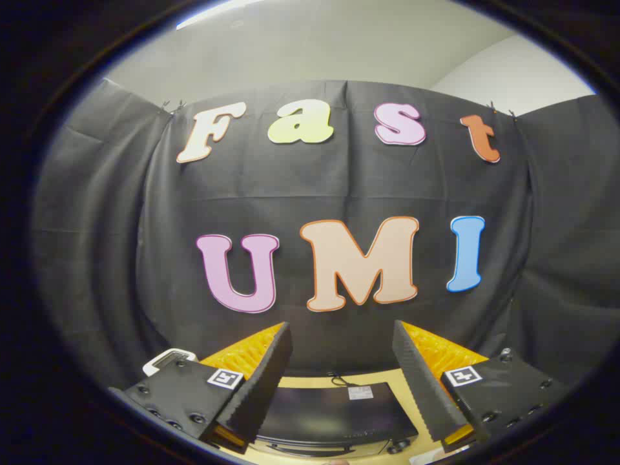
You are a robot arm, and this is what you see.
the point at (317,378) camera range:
59 centimeters
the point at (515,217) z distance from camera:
56 centimeters
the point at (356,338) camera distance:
58 centimeters
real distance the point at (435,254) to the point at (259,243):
55 centimeters
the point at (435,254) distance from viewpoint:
58 centimeters
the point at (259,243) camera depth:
63 centimeters
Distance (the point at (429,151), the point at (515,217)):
49 centimeters
